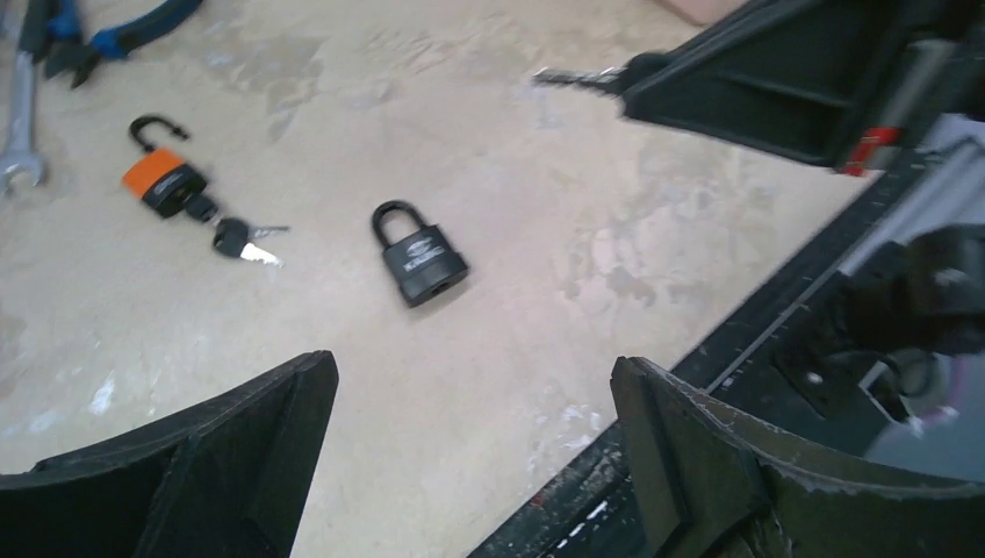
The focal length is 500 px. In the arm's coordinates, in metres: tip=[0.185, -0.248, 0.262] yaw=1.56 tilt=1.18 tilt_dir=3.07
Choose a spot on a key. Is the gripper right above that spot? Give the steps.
Key: at (230, 243)
Spot straight below the gripper: (438, 421)
Offset right in the picture ≈ -0.168 m
Offset up in the picture ≈ 0.129 m
Picture right, in the arm's axes = (cos(yaw), sin(yaw)) = (cos(1.56), sin(1.56)) = (0.011, 1.000)
Picture up, in the arm's axes = (-sin(yaw), cos(yaw)) = (-1.000, 0.011)
Move = offset right × picture right + offset up × picture up = -0.168 × (0.011, 1.000) + 0.129 × (-1.000, 0.011) = (-0.131, -0.167) m
New position = tip + move = (0.185, -0.248) + (-0.131, -0.167) = (0.054, -0.415) m
Distance to move = √((-0.131)² + (-0.167)²) = 0.212 m
Lined up (within 0.02 m)? 0.212 ≥ 0.02, so no
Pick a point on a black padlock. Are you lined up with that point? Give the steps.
Black padlock: at (425, 264)
Spot straight below the gripper: (438, 421)
Offset right in the picture ≈ -0.017 m
Offset up in the picture ≈ 0.116 m
Picture right, in the arm's axes = (cos(yaw), sin(yaw)) = (cos(1.56), sin(1.56)) = (0.011, 1.000)
Picture up, in the arm's axes = (-sin(yaw), cos(yaw)) = (-1.000, 0.011)
Move = offset right × picture right + offset up × picture up = -0.017 × (0.011, 1.000) + 0.116 × (-1.000, 0.011) = (-0.116, -0.016) m
New position = tip + move = (0.185, -0.248) + (-0.116, -0.016) = (0.069, -0.264) m
Distance to move = √((-0.116)² + (-0.016)²) = 0.117 m
Lined up (within 0.02 m)? 0.117 ≥ 0.02, so no
